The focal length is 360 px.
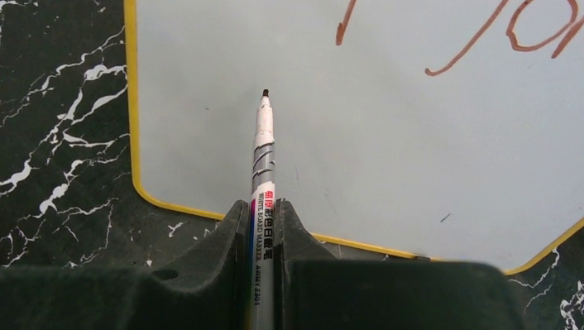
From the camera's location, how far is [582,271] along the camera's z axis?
389 mm

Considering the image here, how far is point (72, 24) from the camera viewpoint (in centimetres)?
32.5

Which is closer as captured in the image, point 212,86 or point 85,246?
point 212,86

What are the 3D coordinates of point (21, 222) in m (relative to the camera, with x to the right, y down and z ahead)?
(-0.224, 0.048, 0.286)

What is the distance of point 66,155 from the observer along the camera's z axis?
0.30m

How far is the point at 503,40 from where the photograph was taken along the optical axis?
195mm

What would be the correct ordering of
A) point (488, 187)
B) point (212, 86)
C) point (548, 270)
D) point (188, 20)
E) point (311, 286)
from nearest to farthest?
1. point (311, 286)
2. point (188, 20)
3. point (212, 86)
4. point (488, 187)
5. point (548, 270)

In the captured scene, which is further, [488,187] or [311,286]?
[488,187]

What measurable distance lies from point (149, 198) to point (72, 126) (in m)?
0.10

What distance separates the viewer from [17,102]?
30.3cm

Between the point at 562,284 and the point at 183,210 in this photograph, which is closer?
the point at 183,210

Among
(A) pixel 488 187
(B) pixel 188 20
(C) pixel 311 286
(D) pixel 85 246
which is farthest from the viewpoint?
(D) pixel 85 246

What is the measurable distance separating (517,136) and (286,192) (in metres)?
0.16

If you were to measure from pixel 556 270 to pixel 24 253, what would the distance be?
0.51 metres

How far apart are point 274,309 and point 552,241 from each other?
292mm

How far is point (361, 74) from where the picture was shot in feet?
0.69

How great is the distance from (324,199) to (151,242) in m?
0.15

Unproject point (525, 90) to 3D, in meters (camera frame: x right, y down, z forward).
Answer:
(0.137, -0.044, 0.213)

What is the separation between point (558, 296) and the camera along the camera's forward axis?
0.38 metres

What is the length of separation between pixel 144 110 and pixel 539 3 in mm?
231

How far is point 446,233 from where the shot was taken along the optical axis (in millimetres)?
299

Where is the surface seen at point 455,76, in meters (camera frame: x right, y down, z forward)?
(0.094, -0.051, 0.209)

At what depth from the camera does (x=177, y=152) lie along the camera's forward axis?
0.834 ft
